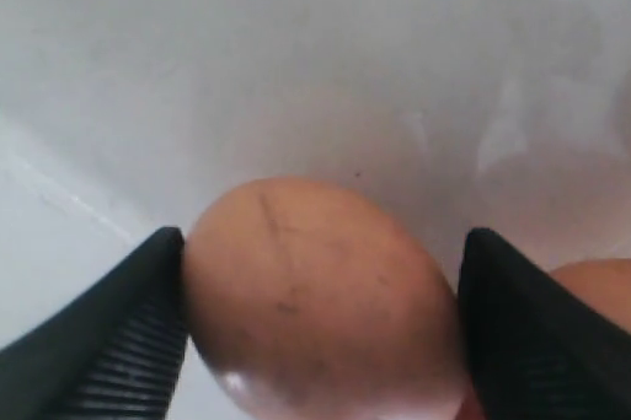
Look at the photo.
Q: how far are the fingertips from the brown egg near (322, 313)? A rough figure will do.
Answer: approx. 2 cm
